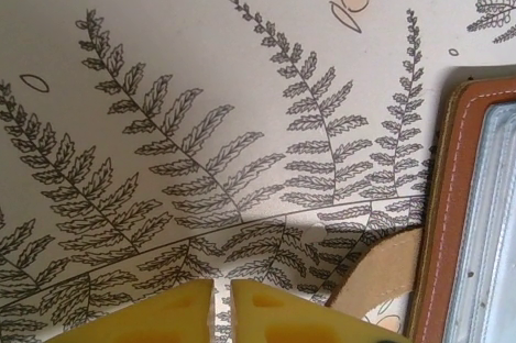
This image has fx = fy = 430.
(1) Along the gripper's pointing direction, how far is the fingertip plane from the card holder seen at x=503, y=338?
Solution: 2.5 cm
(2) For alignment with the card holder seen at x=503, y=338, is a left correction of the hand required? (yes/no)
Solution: no
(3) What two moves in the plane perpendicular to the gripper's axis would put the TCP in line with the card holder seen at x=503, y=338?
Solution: right by 9.0 cm, down by 4.3 cm
